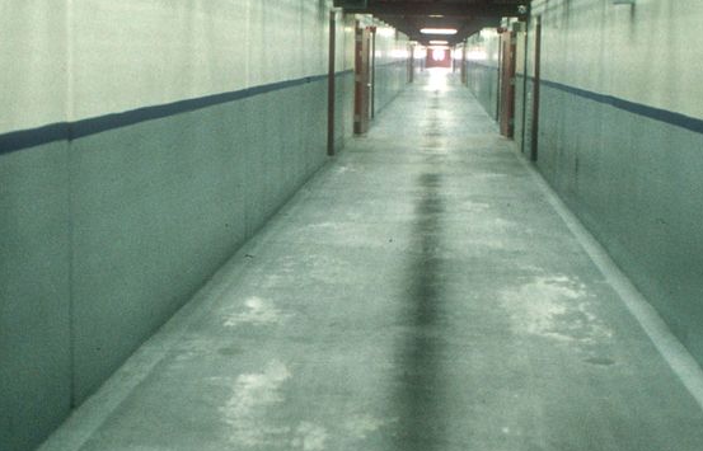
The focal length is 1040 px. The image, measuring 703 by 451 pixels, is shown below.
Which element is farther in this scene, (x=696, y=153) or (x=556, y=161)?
(x=556, y=161)

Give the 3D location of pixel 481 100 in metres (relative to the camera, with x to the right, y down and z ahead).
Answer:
(4.23, -4.05, 33.71)

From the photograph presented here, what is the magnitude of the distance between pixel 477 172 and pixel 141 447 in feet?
35.7

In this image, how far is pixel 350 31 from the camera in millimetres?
19818

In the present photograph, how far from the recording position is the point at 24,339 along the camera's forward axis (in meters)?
4.47

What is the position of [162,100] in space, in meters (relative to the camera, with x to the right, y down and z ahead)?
(-1.19, -0.78, 6.62)

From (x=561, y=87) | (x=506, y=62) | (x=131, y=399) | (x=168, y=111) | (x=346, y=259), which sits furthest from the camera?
(x=506, y=62)

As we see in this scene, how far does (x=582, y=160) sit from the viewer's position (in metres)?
10.6

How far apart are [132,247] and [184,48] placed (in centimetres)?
179

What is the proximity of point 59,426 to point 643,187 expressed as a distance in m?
4.58

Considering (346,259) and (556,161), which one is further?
(556,161)

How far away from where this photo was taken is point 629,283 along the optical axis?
7905 mm

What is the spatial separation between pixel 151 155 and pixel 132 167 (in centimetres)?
41

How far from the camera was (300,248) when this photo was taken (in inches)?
367

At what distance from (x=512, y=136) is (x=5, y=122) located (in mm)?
16791

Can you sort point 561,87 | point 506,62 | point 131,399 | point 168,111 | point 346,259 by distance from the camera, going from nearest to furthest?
point 131,399, point 168,111, point 346,259, point 561,87, point 506,62

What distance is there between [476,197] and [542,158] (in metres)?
2.84

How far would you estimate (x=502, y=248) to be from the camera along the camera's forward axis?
9.25 meters

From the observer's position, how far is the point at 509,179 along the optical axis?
46.7 ft

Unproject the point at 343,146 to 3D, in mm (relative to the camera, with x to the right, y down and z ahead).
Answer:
(-124, -1398, 18504)

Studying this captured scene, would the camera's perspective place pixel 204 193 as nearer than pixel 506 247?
Yes

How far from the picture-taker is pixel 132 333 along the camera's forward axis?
609 centimetres

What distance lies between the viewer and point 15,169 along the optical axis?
4296 millimetres
